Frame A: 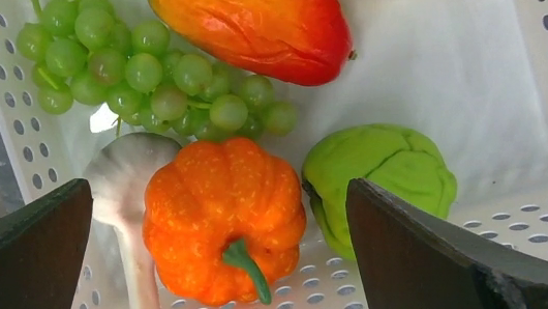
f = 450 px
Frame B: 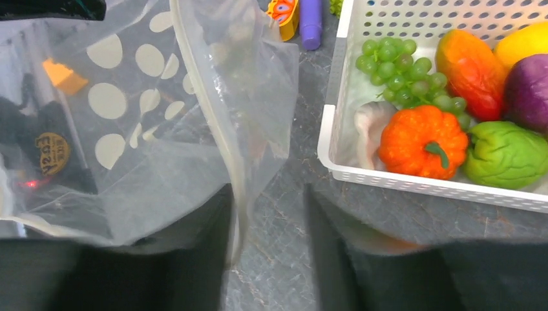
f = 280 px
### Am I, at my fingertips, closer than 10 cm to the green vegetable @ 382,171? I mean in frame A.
Yes

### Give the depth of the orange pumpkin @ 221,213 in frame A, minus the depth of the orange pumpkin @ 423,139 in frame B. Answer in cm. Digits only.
-6.6

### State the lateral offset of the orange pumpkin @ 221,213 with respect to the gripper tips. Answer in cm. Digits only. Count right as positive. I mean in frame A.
0.1

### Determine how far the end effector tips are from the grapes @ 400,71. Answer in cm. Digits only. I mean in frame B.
24.8

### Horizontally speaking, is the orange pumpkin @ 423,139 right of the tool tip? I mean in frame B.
Yes

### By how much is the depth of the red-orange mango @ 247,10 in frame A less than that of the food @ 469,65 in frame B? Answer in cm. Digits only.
8.6

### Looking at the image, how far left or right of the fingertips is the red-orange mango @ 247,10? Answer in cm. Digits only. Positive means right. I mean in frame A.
1.3

